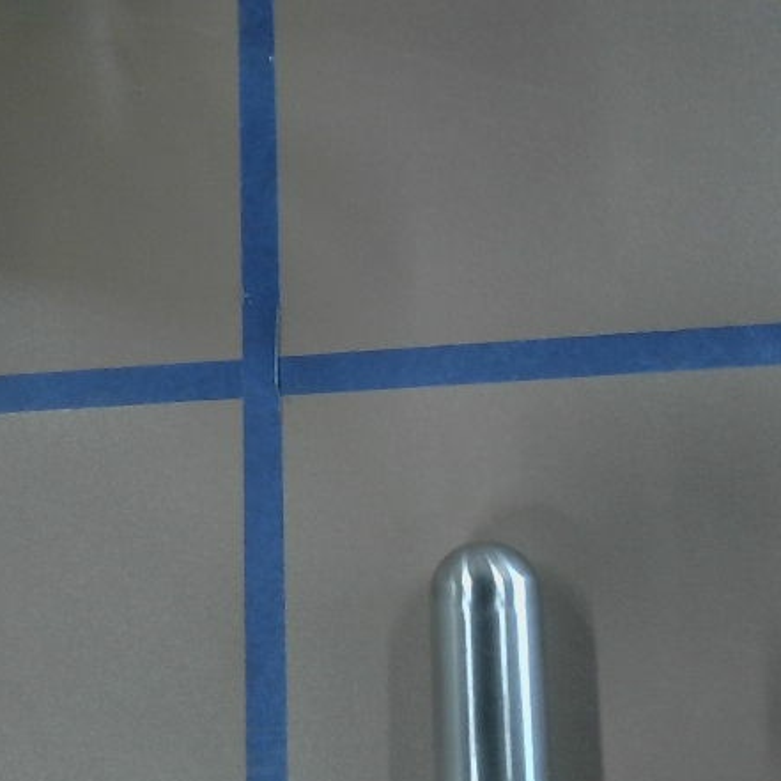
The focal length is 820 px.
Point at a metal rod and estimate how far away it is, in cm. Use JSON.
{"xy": [486, 592], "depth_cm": 18.5}
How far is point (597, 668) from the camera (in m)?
0.184
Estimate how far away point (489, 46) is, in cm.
20.7
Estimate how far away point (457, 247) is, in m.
0.201
